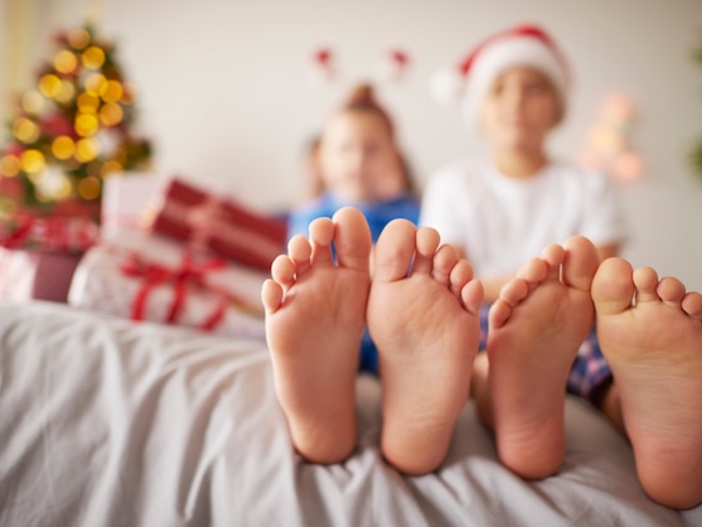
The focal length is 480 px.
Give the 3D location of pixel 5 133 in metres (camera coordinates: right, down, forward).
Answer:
(-1.44, -0.54, 1.99)

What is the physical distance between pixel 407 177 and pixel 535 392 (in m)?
1.12

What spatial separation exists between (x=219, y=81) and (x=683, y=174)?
208cm

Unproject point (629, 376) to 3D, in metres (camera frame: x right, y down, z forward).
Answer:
(0.29, 0.12, 0.50)

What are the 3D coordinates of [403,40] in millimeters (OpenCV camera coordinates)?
(236, -994, 2134)

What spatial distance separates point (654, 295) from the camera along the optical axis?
1.52 ft

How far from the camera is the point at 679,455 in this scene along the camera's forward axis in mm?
470

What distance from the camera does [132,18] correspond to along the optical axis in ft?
7.77

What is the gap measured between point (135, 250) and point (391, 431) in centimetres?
74

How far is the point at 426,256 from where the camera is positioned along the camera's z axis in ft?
1.67

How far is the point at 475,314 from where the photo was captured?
51cm

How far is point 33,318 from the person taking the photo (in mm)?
611

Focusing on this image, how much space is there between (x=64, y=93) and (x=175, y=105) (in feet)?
2.03

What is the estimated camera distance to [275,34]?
2233 millimetres

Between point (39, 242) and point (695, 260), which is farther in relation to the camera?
point (695, 260)

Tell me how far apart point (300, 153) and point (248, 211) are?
36.6 inches

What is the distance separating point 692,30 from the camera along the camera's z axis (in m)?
1.99

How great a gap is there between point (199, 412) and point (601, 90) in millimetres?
2114

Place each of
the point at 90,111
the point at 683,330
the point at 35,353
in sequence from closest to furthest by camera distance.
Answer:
the point at 683,330 → the point at 35,353 → the point at 90,111

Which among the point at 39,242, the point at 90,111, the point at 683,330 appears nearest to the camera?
the point at 683,330

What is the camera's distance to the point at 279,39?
223 cm

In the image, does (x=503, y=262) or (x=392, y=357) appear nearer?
(x=392, y=357)

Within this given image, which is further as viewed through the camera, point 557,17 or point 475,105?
point 557,17
